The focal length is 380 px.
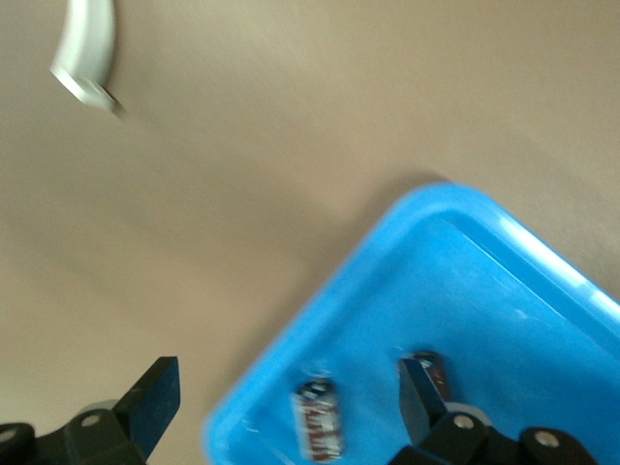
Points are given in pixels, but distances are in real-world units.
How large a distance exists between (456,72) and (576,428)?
236 mm

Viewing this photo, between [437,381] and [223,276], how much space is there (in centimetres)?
16.2

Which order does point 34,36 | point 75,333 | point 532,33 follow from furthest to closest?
point 75,333 > point 34,36 > point 532,33

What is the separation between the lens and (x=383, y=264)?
0.224 metres

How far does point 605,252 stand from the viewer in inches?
8.62

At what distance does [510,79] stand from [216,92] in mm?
182

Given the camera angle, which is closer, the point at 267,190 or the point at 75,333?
the point at 267,190

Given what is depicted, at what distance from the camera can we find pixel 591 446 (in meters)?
0.239

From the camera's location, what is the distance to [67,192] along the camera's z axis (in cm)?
29.1

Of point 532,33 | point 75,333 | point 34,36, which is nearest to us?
point 532,33

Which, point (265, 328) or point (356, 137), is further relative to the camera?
point (265, 328)

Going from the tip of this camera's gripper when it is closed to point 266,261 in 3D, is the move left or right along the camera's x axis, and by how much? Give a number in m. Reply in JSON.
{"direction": "left", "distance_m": 0.022}

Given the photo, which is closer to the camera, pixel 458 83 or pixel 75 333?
pixel 458 83

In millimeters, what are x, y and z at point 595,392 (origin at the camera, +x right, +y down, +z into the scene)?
(176, 97, 232)

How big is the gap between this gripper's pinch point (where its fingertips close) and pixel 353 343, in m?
0.104

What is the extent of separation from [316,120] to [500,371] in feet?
0.662

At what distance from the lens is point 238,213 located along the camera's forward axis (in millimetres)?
264

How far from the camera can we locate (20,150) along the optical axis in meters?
0.294

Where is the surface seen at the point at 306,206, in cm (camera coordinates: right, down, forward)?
(-0.4, -2.0, 25.2)

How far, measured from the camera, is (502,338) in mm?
239

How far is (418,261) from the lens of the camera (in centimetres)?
24.1

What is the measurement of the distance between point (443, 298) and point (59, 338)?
12.38 inches

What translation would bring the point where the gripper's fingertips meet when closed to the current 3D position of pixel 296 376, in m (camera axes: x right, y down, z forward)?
(-0.001, 0.040, 0.109)

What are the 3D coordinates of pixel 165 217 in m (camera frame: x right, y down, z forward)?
(-0.109, -0.014, 0.277)

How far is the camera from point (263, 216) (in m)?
0.260

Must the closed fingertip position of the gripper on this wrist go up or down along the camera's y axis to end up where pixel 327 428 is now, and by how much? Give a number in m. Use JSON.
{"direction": "down", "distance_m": 0.064}

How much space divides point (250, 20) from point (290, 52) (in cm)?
3.4
